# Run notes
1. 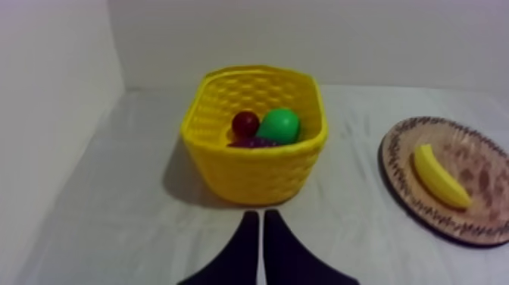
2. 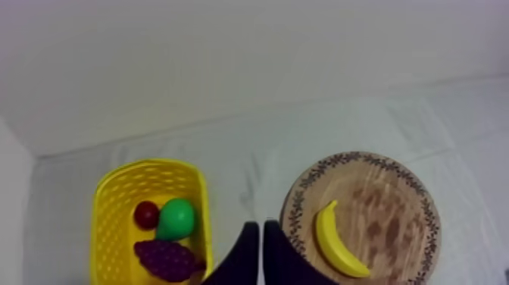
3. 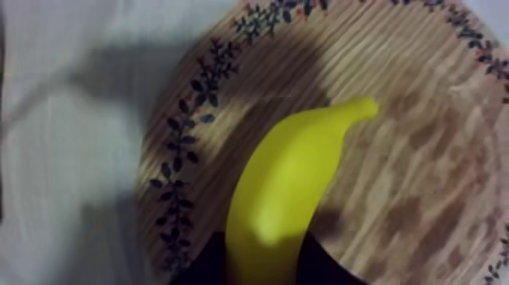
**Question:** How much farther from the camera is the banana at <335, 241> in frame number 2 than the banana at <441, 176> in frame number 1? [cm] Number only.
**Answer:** 10

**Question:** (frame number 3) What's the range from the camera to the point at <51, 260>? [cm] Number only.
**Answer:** 20

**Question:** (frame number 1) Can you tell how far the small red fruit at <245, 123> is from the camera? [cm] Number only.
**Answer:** 48

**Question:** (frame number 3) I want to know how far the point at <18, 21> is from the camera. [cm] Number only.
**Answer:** 18

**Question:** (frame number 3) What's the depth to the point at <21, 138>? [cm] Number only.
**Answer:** 19

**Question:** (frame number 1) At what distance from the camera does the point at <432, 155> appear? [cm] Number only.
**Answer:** 42

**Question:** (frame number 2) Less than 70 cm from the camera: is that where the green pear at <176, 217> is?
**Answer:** Yep.

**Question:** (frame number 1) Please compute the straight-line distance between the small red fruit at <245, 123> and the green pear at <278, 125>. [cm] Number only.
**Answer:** 7

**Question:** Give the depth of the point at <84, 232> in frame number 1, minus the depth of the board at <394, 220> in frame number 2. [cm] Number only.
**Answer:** -17

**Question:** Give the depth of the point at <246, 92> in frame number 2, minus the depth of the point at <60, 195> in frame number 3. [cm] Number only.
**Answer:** 43

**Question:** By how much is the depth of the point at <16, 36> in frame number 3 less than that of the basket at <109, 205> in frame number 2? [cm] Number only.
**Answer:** 26

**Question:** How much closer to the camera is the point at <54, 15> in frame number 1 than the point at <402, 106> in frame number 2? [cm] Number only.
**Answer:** 31

